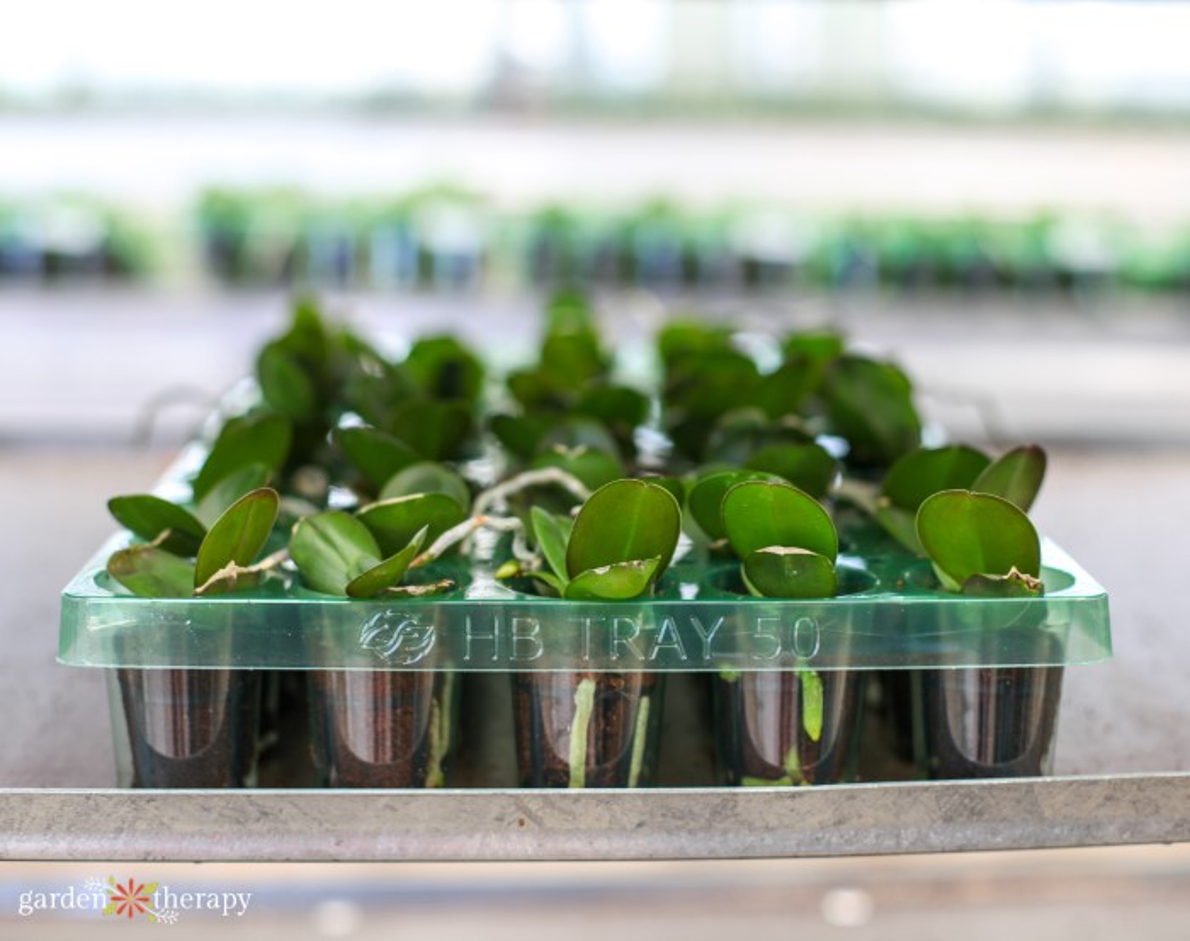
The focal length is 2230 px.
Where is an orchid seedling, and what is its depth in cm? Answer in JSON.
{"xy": [784, 569], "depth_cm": 59.9}
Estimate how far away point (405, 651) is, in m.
0.588
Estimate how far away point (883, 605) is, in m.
0.593
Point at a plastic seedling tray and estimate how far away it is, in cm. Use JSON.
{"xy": [587, 676], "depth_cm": 60.4}
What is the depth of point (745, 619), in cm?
59.1
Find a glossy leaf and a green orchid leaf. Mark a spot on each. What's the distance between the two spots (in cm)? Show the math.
Glossy leaf: pixel (976, 537), depth ≈ 60.7 cm
Green orchid leaf: pixel (777, 520), depth ≈ 60.3 cm
Offset in the image plane ≈ 5.5 cm
Depth offset = 60.7 - 60.3 = 0.4 cm
Straight-line distance = √(offset in the image plane² + depth offset²) = √(5.5² + 0.4²) = 5.5 cm
